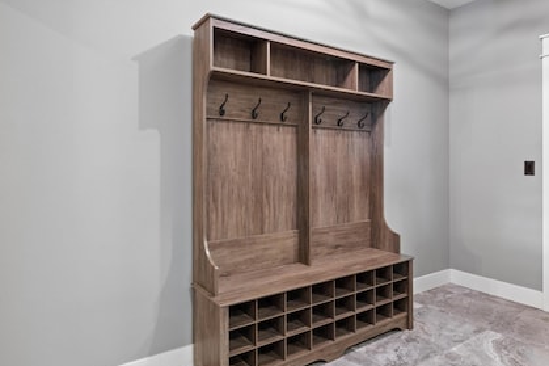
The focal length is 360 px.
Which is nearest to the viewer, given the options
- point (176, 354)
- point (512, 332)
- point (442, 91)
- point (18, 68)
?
point (18, 68)

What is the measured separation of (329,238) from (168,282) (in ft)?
3.88

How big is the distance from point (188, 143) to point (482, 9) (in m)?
3.15

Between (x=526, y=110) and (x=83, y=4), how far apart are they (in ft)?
11.2

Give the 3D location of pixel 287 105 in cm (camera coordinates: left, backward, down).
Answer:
(-9, -245, -53)

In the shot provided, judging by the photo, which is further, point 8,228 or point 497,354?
point 497,354

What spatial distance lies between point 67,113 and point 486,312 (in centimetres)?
331

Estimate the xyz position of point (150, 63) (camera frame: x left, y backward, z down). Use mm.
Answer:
(692, -2010, -668)

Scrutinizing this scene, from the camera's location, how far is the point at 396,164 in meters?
3.24

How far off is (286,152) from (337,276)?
0.87 m

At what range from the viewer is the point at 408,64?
10.9 feet

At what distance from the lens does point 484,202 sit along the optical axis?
3423 millimetres

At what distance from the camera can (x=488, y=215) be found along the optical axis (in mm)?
3399

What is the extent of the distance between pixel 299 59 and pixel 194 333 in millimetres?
1912

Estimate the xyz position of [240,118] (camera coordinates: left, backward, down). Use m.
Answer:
(0.21, -2.27, -0.41)

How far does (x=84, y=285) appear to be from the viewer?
6.16 ft

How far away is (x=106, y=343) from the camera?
1.94m

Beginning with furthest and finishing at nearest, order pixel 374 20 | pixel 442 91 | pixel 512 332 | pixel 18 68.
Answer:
pixel 442 91 > pixel 374 20 > pixel 512 332 > pixel 18 68

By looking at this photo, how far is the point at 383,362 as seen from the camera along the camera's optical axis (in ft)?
7.32

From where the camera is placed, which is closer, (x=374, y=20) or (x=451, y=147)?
(x=374, y=20)

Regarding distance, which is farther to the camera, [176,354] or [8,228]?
[176,354]

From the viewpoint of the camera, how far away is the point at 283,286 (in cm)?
206

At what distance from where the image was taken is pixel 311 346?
7.11 feet
